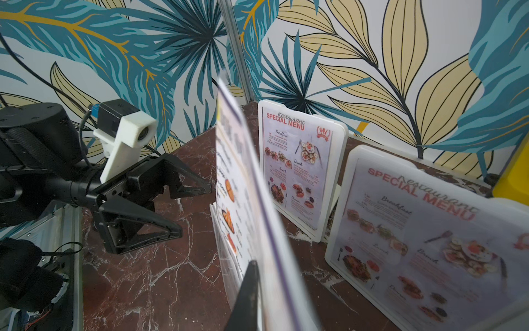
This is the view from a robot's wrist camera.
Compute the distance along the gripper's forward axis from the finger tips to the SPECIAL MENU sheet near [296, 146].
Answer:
8.9 inches
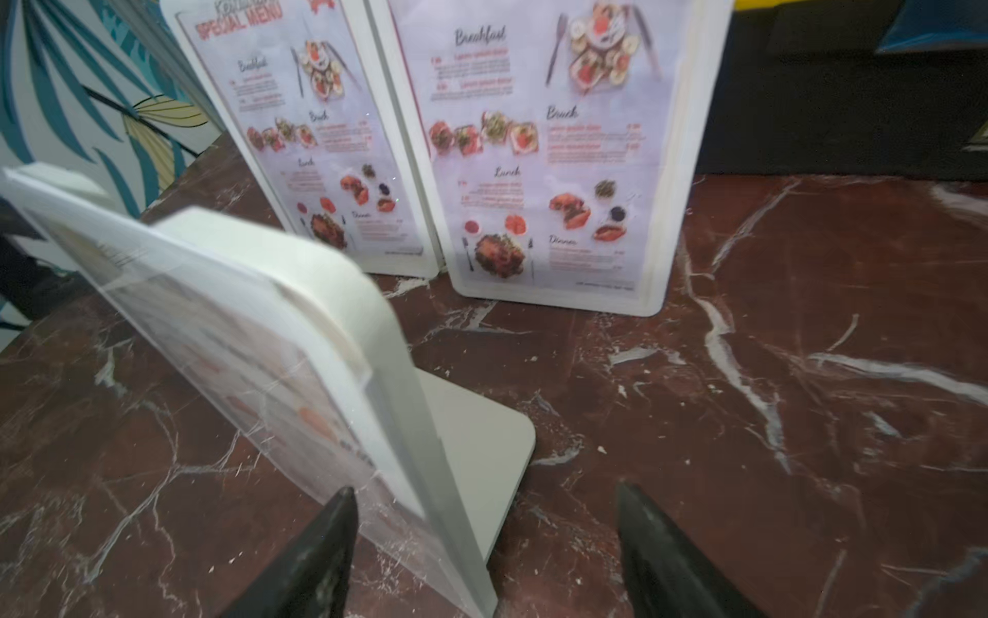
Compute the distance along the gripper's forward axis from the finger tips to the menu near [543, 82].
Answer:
5.9 inches
